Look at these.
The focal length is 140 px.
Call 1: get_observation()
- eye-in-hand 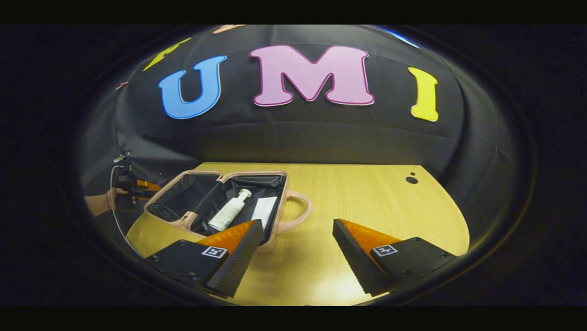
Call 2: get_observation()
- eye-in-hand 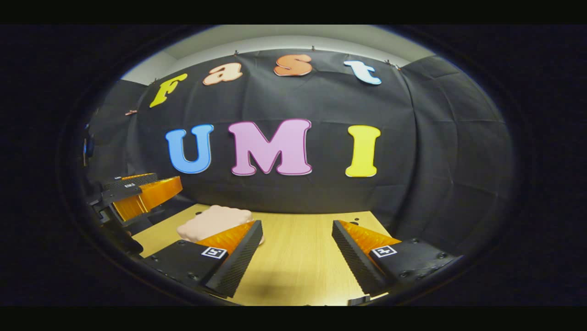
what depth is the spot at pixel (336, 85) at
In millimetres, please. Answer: 464 millimeters
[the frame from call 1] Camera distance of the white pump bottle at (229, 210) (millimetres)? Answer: 323 millimeters
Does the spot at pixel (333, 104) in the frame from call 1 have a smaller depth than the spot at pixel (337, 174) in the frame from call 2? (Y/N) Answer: Y
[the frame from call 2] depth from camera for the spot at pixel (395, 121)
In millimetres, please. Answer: 507 millimeters
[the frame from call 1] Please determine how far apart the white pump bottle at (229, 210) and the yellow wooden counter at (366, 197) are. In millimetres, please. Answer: 396 millimeters
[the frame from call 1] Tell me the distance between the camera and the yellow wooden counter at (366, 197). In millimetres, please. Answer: 379 millimeters
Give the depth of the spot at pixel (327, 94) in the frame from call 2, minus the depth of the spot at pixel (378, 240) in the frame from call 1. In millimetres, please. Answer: 400 millimeters
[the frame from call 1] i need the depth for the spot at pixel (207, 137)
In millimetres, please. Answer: 483 millimeters
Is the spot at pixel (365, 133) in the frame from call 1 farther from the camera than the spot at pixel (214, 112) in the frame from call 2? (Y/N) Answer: N
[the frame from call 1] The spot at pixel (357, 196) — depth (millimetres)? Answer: 389 millimeters
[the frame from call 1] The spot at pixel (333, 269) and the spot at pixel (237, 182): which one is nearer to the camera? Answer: the spot at pixel (333, 269)
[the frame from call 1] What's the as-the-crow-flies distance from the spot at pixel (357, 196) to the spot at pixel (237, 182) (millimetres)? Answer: 399 millimeters
